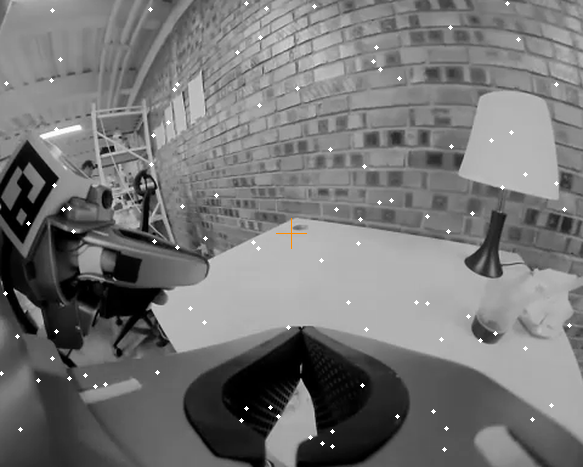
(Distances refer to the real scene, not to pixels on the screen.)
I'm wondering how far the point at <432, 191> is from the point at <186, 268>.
59.4 centimetres
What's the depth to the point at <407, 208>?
50.0 centimetres
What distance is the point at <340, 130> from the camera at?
54.5 centimetres
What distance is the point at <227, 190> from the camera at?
103.8 centimetres
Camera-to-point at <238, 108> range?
77.6 centimetres
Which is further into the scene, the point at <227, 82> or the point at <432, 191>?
the point at <227, 82>
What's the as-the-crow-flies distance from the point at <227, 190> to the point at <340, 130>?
73.2 centimetres
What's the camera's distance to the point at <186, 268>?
14.1 centimetres
